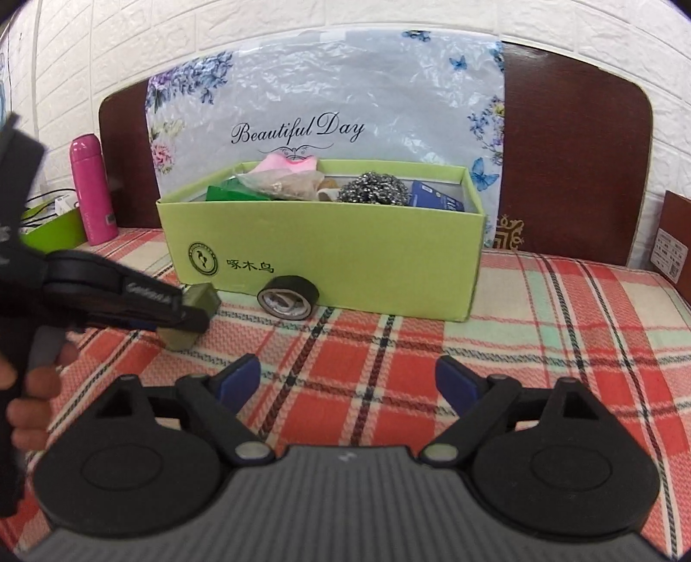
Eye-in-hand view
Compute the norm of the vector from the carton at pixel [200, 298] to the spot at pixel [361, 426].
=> Just about 15.9 centimetres.
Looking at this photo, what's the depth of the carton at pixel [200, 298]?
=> Approximately 23.9 centimetres.
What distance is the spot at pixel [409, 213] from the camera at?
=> That's 20.3 centimetres.
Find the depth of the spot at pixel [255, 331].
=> Roughly 24.0 centimetres from the viewpoint.
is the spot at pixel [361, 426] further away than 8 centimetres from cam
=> Yes.
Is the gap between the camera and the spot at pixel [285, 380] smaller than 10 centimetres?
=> No.
